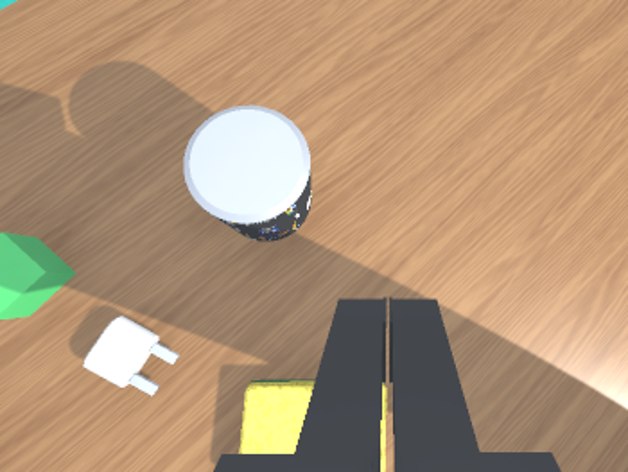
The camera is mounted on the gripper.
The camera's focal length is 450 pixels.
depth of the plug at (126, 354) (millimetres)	339
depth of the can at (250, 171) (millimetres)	246
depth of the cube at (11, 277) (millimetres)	327
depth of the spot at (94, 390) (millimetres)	358
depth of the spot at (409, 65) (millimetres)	378
